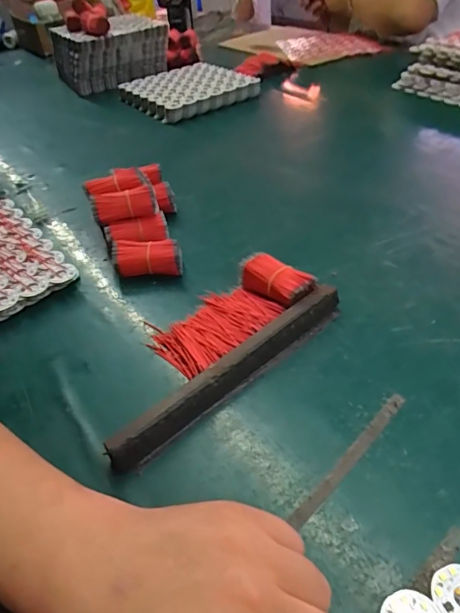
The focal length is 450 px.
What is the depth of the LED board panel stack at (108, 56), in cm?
105.8
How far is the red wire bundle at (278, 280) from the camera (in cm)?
43.1
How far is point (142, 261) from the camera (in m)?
0.464
